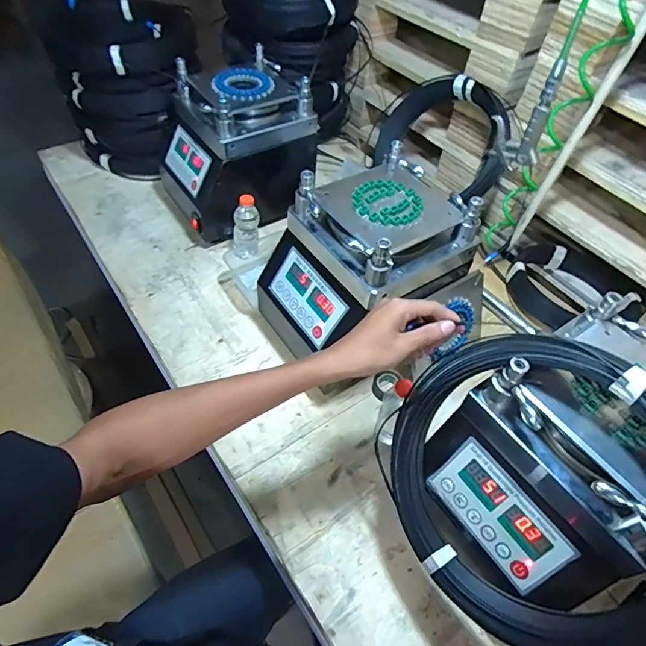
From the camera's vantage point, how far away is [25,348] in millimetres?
970

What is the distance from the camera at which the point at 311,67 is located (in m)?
1.049

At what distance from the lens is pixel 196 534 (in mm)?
1230

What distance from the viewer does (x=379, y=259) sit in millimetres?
572

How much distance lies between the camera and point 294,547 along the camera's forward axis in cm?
60.0

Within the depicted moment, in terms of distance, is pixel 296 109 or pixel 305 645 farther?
pixel 305 645

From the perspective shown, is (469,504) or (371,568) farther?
(371,568)

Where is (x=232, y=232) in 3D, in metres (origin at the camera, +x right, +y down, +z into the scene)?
(-0.191, -0.191, 0.934)

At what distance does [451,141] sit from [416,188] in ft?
1.849

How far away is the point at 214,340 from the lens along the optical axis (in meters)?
0.804

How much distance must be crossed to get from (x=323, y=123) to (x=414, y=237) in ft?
2.113

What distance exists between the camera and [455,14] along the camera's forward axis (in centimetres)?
102.7

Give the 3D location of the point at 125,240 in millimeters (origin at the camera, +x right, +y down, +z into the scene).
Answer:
(-422, -176, 943)

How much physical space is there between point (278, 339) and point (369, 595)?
0.450 meters

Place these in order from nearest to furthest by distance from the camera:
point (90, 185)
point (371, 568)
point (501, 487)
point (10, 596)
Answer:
1. point (10, 596)
2. point (501, 487)
3. point (371, 568)
4. point (90, 185)

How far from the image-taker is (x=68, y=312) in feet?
5.571

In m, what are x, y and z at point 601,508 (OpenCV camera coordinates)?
(0.268, 0.179, 0.425)

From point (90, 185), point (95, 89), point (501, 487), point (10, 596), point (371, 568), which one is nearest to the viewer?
point (10, 596)

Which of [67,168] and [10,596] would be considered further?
[67,168]

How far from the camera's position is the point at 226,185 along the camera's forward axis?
0.875 metres

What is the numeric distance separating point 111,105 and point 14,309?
0.506 m

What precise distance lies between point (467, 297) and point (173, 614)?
0.629 m

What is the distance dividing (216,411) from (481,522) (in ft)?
1.090
